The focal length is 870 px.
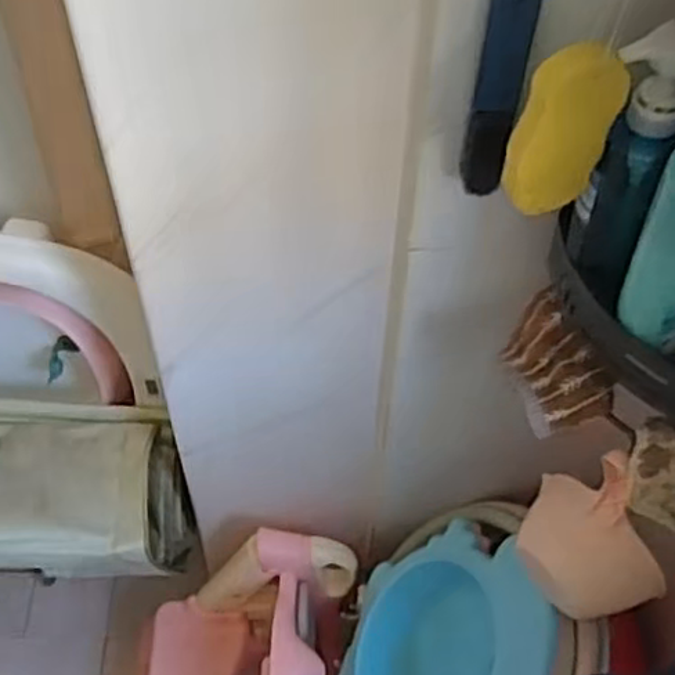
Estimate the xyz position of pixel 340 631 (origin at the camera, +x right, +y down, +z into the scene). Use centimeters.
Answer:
(0.4, 43.3, 125.1)

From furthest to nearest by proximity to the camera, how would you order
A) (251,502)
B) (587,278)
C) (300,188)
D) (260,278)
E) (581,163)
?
(251,502) > (260,278) > (300,188) > (587,278) > (581,163)

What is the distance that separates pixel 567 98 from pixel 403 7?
0.139 m

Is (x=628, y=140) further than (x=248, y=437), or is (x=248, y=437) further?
(x=248, y=437)

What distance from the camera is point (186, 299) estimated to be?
87.5 centimetres

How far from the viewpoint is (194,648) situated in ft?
4.149

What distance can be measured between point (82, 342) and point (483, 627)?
625 mm

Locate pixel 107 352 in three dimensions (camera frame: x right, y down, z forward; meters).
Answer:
(-0.312, 0.020, 1.151)

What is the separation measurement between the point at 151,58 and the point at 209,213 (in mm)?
160

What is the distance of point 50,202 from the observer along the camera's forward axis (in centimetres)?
103.7

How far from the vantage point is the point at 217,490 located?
1.145 metres

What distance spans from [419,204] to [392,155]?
5.0cm

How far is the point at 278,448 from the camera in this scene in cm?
108.2

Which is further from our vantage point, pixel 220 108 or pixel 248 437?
pixel 248 437

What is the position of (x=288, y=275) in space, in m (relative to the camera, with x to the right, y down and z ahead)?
(-0.050, -0.058, 0.855)

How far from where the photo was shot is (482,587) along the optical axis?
39.79 inches

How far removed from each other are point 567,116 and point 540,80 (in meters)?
0.028

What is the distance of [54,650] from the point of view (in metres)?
1.474

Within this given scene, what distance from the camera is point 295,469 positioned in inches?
43.55

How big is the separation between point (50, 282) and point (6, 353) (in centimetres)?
53.3

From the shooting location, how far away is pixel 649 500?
734 millimetres

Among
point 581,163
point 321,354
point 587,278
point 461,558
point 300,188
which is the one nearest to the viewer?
point 581,163
